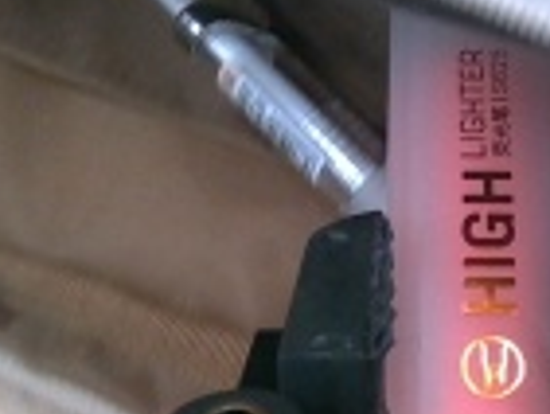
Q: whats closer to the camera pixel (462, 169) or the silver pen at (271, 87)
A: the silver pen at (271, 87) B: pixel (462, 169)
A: B: pixel (462, 169)
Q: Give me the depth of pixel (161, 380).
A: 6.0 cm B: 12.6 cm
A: B: 12.6 cm
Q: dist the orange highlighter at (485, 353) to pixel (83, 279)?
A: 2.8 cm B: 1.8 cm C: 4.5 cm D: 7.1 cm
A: D: 7.1 cm
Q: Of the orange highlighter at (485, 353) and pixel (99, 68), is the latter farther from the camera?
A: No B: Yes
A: B: Yes
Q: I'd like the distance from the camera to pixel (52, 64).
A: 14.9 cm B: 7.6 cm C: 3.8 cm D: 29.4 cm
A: A: 14.9 cm
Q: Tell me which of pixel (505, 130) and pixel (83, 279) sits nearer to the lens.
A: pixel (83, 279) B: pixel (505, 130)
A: B: pixel (505, 130)
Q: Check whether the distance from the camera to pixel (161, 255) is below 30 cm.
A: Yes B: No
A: A: Yes
